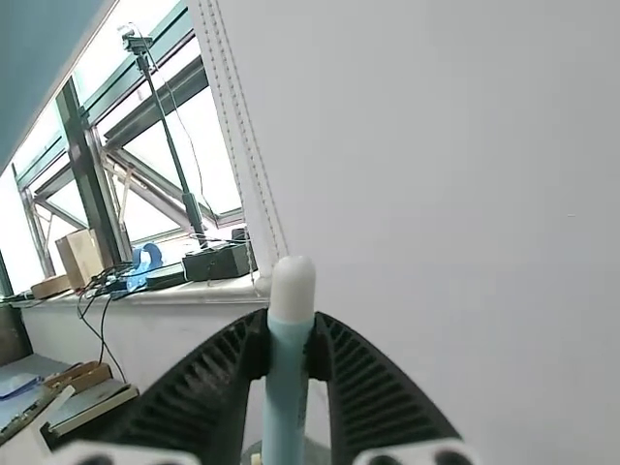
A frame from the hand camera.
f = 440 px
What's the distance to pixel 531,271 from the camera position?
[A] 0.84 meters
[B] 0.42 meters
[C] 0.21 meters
[B] 0.42 meters
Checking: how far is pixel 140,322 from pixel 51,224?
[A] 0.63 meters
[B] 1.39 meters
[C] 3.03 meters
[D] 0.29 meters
[B] 1.39 meters
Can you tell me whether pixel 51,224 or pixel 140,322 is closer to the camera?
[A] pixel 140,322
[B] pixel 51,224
[A] pixel 140,322
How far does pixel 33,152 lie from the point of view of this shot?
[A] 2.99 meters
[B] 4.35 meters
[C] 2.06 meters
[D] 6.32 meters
[C] 2.06 meters
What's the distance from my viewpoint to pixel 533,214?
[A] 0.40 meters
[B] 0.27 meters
[A] 0.40 meters
